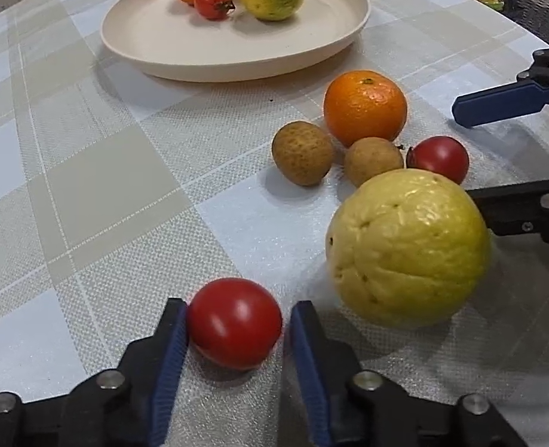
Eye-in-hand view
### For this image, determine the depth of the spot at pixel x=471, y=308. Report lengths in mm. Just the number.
150

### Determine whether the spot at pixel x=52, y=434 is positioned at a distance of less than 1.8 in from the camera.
no

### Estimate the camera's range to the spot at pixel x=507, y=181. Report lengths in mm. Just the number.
190

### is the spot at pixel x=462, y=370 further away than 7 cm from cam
yes

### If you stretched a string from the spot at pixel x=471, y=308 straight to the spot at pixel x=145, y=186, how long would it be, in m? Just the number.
0.182

